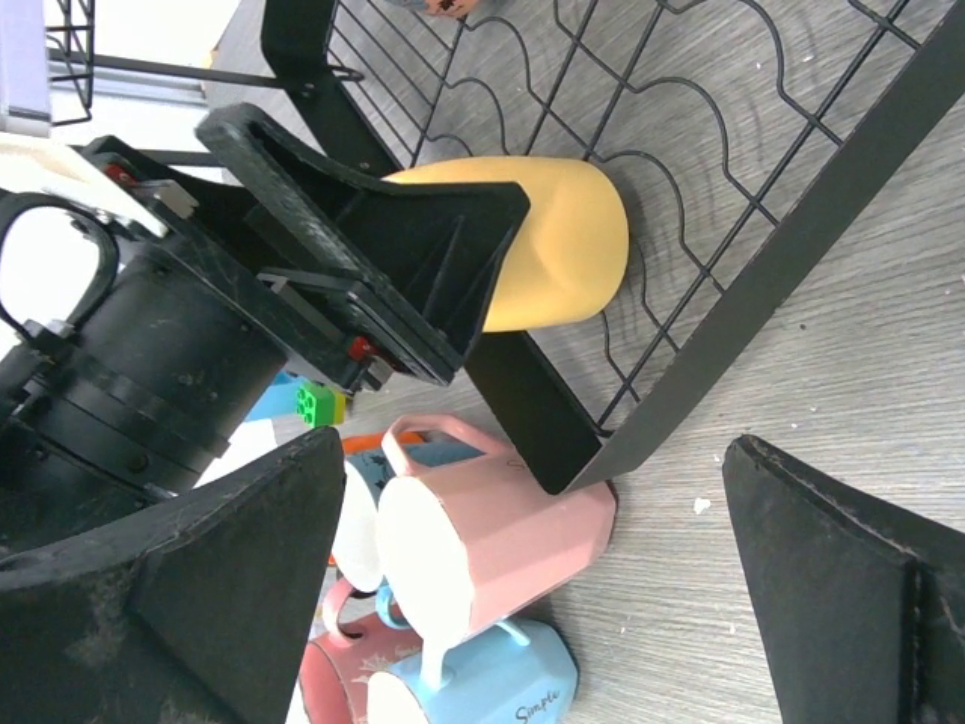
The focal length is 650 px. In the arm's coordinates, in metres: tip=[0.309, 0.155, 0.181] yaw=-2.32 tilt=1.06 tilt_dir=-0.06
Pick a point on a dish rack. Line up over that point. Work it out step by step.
Dish rack: pixel (480, 86)
Where the gripper would land: (851, 375)
Error right in the image ≈ -0.218 m
Error up in the image ≈ 0.151 m
Image right, in the arm's axes = (cos(yaw), sin(yaw)) = (cos(-2.32), sin(-2.32)) = (-0.681, -0.732)
Image up, in the arm's axes = (-sin(yaw), cos(yaw)) = (0.732, -0.681)
Move = error right × image right + error up × image up = -0.218 × (-0.681, -0.732) + 0.151 × (0.732, -0.681) = (0.259, 0.057) m
New position = tip + move = (0.309, 0.155) + (0.259, 0.057) = (0.568, 0.212) m
Length of the move = √(0.259² + 0.057²) = 0.265 m
Lined up before the move (within 0.02 m)? 0.265 ≥ 0.02, so no
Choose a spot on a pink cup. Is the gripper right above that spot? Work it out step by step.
Pink cup: pixel (484, 542)
Where the gripper would land: (851, 375)
Error right in the image ≈ -0.116 m
Error up in the image ≈ -0.079 m
Image right, in the arm's axes = (cos(yaw), sin(yaw)) = (cos(-2.32), sin(-2.32)) = (-0.681, -0.732)
Image up, in the arm's axes = (-sin(yaw), cos(yaw)) = (0.732, -0.681)
Move = error right × image right + error up × image up = -0.116 × (-0.681, -0.732) + (-0.079) × (0.732, -0.681) = (0.021, 0.139) m
New position = tip + move = (0.309, 0.155) + (0.021, 0.139) = (0.330, 0.294) m
Length of the move = √(0.021² + 0.139²) = 0.141 m
Lined up (within 0.02 m)? 0.141 ≥ 0.02, so no
